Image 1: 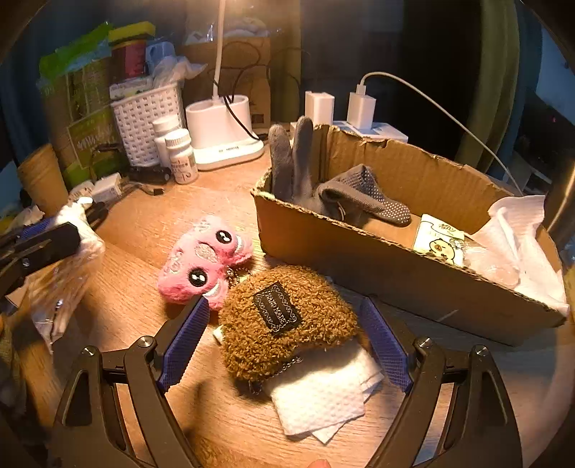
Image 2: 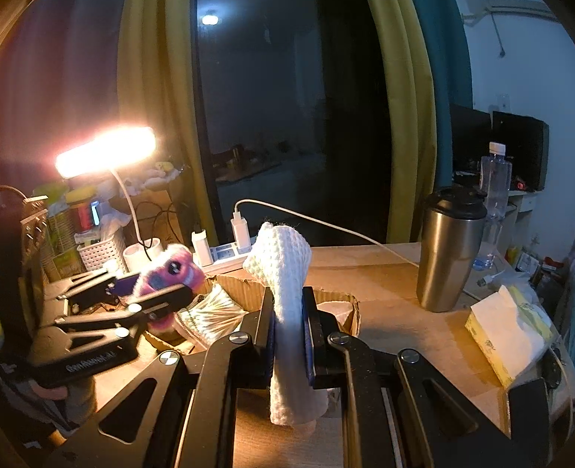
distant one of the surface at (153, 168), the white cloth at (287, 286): the surface at (153, 168)
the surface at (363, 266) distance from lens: 41 centimetres
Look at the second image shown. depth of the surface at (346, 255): 45 centimetres
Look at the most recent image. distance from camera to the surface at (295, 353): 9 centimetres
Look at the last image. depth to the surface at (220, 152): 72 centimetres
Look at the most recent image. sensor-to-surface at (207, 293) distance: 32 centimetres
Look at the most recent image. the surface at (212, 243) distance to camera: 63 centimetres
